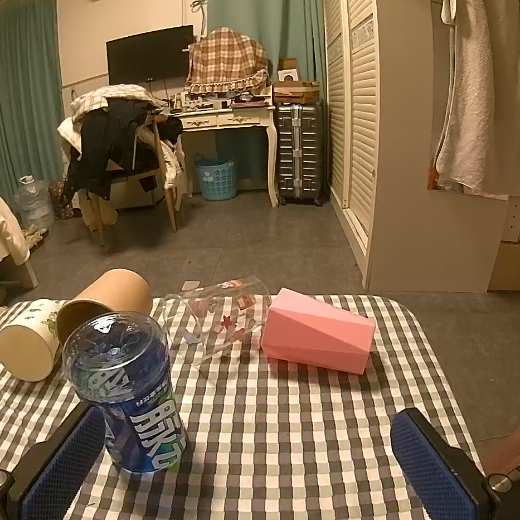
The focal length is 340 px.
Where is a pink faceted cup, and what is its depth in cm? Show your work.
Pixel: (320, 338)
Edge pixels: (266, 320), (370, 348)
Size in the image = √((370 − 266)² + (348 − 320)²) = 108 px
True size ≈ 9.5 cm
Depth = focal length × true size / size in the image = 340 × 9.5 / 108 = 29.9 cm
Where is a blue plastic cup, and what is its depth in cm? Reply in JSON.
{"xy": [127, 391], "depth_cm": 18.9}
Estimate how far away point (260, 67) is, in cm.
208.0
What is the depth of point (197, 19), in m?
1.943
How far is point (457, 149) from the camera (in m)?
0.974
